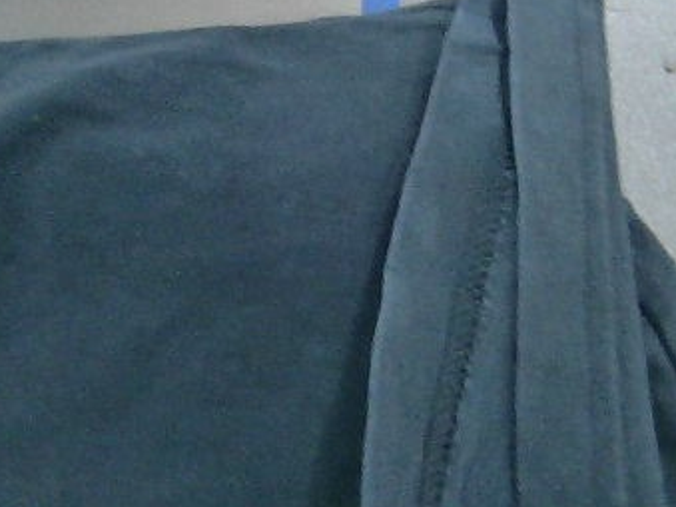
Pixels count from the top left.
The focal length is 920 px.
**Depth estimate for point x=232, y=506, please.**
19.6 centimeters, roughly.

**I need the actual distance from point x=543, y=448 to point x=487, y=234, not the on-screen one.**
About 4.9 centimeters.

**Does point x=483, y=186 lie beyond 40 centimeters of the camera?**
no

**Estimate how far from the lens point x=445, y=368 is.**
I'd say 19.7 centimeters.

